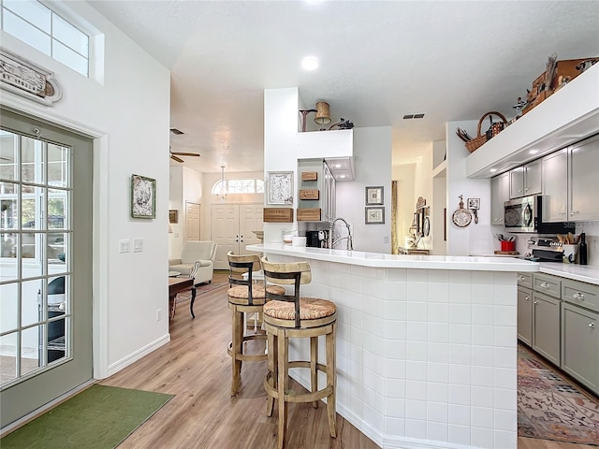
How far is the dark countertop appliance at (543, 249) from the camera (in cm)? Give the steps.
Edges: (528, 248), (563, 248)
Physical size ~ 38.9 cm
Size in the image = 563 - 528 = 35 px
Focal length ~ 320 px
Distance = focal length * physical size / size in the image = 320 * 38.9 / 35 = 355.7 cm
